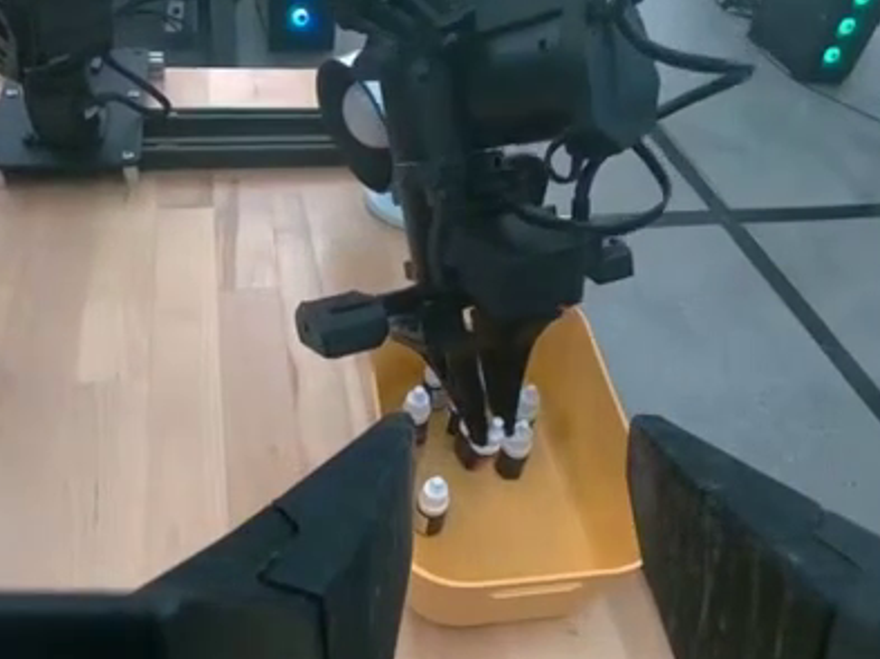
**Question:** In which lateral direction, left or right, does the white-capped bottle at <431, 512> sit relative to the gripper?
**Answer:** Left.

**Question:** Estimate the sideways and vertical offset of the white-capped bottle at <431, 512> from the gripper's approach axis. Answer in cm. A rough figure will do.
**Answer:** Left by 2 cm and down by 19 cm.

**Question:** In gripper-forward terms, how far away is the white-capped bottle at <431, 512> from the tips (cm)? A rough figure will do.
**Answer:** About 26 cm.

